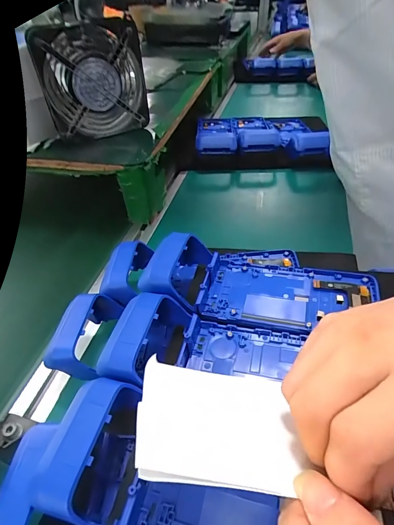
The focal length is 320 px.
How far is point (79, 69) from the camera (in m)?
0.452
